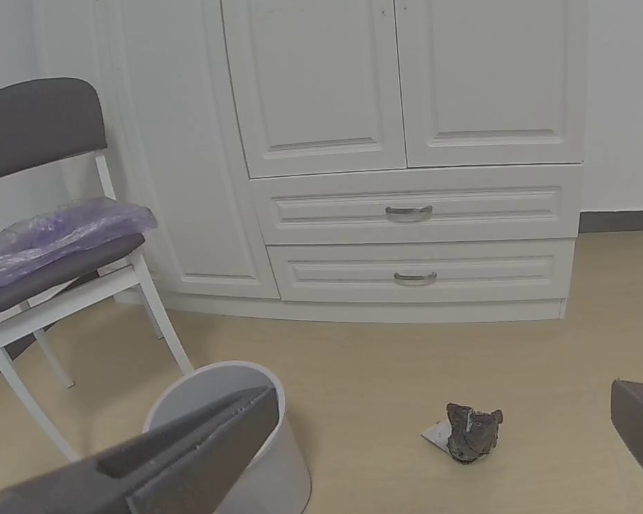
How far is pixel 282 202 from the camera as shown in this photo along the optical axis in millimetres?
909

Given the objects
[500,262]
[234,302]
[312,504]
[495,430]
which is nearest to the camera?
[495,430]

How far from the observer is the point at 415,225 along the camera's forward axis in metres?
0.81

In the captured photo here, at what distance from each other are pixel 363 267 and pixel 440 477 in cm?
52.2

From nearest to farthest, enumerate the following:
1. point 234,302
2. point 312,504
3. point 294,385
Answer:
1. point 312,504
2. point 294,385
3. point 234,302

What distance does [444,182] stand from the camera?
73.8 cm

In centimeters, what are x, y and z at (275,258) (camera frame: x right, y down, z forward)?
(-12.5, 0.4, 100.8)

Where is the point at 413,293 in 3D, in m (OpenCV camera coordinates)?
(0.235, 0.097, 0.916)

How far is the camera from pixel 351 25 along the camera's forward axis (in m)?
0.65

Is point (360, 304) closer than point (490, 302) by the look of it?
No

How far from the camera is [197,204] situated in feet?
3.32

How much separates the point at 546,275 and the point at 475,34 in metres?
0.59

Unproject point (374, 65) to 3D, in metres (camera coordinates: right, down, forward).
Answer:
(0.093, -0.395, 0.676)

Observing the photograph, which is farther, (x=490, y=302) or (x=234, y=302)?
(x=234, y=302)

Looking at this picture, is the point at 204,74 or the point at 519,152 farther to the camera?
the point at 204,74

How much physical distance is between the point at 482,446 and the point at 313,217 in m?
0.63

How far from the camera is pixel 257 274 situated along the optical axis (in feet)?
3.48

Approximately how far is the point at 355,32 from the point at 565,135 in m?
0.50

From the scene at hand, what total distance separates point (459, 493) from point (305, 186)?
0.72 metres

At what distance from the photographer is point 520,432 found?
0.60 meters

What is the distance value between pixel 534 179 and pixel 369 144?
37.6 cm

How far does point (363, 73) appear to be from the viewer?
69.2 cm

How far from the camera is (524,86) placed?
0.58 metres
